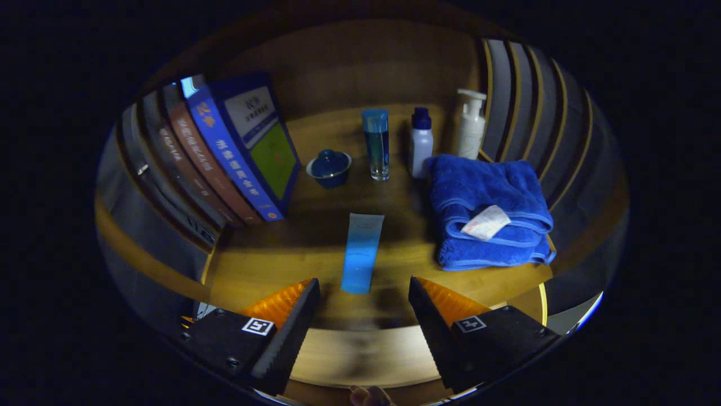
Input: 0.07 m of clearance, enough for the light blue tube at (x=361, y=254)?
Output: yes
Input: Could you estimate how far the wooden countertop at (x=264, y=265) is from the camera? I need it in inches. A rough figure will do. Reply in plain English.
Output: The wooden countertop at (x=264, y=265) sits 9 in from the camera.
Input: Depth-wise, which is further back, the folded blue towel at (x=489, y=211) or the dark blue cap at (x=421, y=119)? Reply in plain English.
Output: Checking the folded blue towel at (x=489, y=211) against the dark blue cap at (x=421, y=119), the farther from the camera turns out to be the dark blue cap.
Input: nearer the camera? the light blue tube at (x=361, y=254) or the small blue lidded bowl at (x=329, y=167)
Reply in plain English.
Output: When the light blue tube at (x=361, y=254) and the small blue lidded bowl at (x=329, y=167) are compared by distance to the camera, the closer is the light blue tube.
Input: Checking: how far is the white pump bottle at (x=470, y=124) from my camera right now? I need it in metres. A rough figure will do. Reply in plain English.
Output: From where the picture was taken, the white pump bottle at (x=470, y=124) is about 0.22 m away.
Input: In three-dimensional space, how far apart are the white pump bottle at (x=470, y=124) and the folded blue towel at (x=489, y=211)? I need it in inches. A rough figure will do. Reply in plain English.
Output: The real-world distance between the white pump bottle at (x=470, y=124) and the folded blue towel at (x=489, y=211) is approximately 7 in.
